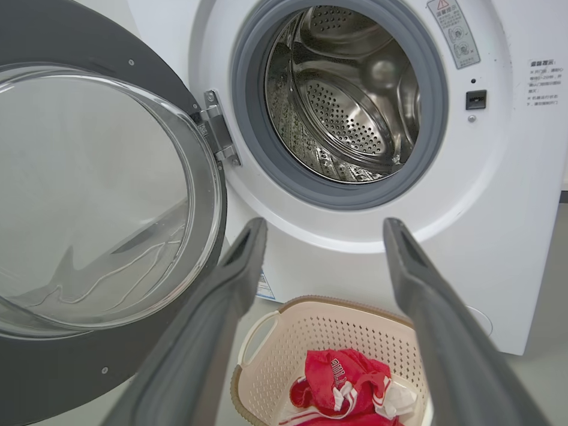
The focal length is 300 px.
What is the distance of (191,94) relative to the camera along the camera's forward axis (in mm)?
503

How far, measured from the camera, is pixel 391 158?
79.4cm

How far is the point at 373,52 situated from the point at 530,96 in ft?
1.582

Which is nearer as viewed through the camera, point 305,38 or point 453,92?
point 453,92

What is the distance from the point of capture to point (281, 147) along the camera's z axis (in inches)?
23.23

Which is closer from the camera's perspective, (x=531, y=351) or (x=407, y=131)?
(x=531, y=351)

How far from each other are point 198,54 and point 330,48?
391 mm

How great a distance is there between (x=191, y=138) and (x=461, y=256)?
0.470 metres

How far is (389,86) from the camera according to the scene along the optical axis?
2.360 ft

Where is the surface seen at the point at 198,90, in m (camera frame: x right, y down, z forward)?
(-0.150, -0.216, 0.536)

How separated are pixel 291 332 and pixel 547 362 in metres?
0.484

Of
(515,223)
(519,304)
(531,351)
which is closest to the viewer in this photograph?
(515,223)

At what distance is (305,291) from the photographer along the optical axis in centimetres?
67.8

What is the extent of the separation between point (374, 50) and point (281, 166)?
0.392m

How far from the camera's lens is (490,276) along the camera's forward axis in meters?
0.425

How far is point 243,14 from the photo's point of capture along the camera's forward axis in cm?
42.5

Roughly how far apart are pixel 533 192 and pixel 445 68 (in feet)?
0.622

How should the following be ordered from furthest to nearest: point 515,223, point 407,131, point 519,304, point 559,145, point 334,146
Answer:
point 334,146 > point 407,131 > point 519,304 > point 515,223 > point 559,145

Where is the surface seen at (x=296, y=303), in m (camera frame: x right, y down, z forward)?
(0.025, 0.181, 0.591)

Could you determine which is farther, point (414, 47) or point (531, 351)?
point (531, 351)

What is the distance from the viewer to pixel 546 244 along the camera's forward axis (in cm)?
35.6

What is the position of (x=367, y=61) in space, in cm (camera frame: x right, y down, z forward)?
(20.8, -38.0, 71.4)

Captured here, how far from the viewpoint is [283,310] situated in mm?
583
